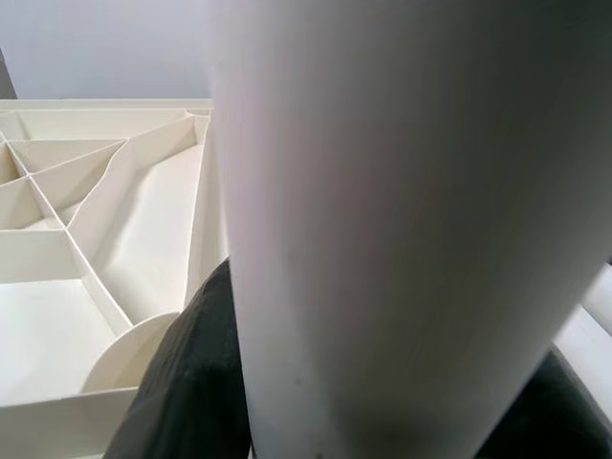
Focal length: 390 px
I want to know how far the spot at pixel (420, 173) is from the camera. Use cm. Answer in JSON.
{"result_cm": 4.7}

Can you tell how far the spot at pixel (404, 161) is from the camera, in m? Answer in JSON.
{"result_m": 0.047}

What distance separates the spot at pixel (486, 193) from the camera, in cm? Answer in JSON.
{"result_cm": 4.7}

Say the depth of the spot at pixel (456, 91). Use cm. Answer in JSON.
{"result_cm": 4.3}

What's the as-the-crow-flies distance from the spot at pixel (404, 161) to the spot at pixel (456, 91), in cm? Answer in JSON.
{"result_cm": 1.0}

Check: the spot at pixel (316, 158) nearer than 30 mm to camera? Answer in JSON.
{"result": false}

